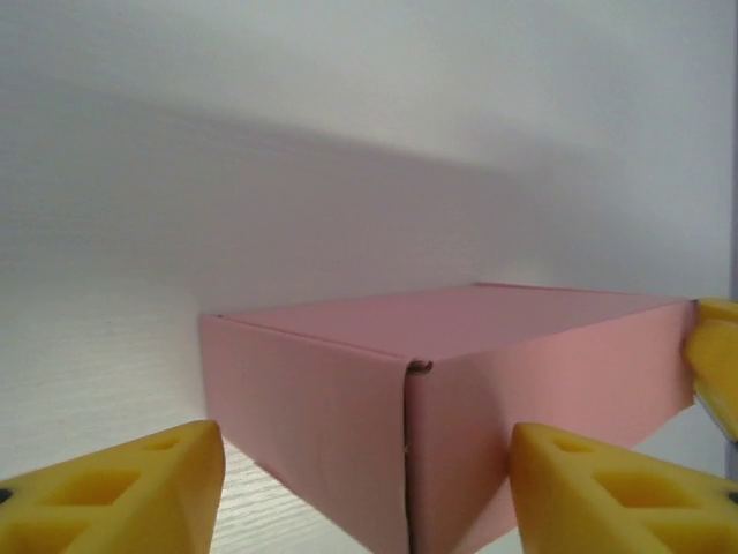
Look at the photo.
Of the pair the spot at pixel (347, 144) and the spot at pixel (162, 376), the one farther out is the spot at pixel (347, 144).
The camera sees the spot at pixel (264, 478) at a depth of 0.171 meters.
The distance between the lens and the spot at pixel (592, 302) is 0.161 meters.
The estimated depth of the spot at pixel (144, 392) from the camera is 0.144 meters.
